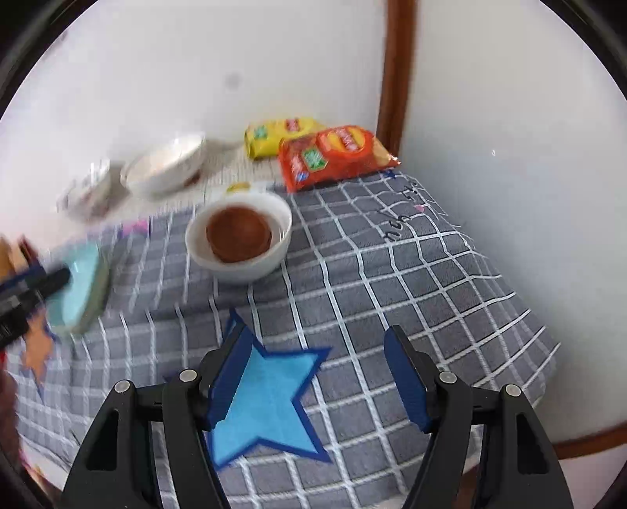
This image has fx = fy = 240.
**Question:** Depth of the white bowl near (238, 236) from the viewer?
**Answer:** 26.1 cm.

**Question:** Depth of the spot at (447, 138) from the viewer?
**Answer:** 41.2 cm.

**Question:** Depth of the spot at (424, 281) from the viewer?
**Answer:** 26.7 cm.

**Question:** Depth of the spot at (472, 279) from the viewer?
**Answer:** 25.6 cm.

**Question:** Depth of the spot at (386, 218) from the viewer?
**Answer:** 32.6 cm.

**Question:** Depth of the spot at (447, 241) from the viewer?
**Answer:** 30.0 cm.

